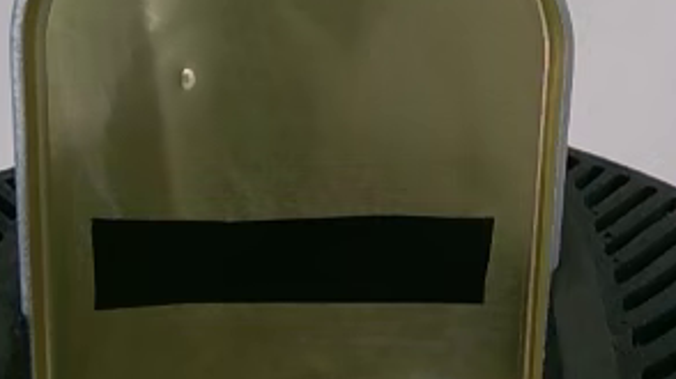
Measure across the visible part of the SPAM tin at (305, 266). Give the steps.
Real size: about 5.5 cm
Endpoints: (21, 266), (555, 266)
Size in the image = 555 - 21 = 534 px
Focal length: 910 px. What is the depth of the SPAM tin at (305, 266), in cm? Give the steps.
Distance = focal length * real size / size in the image = 910 * 5.5 / 534 = 9.4 cm
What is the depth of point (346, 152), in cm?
9.3
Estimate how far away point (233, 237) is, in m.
0.092
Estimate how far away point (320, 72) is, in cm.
9.2
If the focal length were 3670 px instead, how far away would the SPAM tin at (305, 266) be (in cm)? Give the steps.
Distance = focal length * real size / size in the image = 3670 * 5.5 / 534 = 37.8 cm
